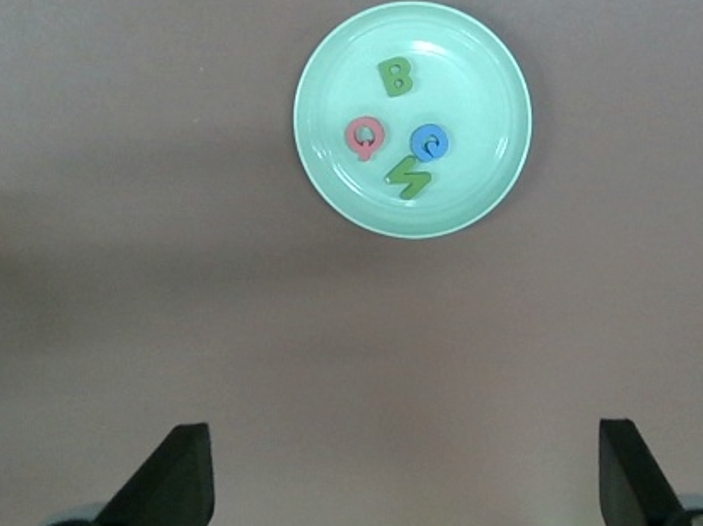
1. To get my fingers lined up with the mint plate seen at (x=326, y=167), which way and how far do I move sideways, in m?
Left: 0.090 m.
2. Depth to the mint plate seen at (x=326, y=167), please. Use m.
0.568 m.
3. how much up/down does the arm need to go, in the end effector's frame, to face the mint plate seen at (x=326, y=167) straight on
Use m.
Up: 0.036 m.
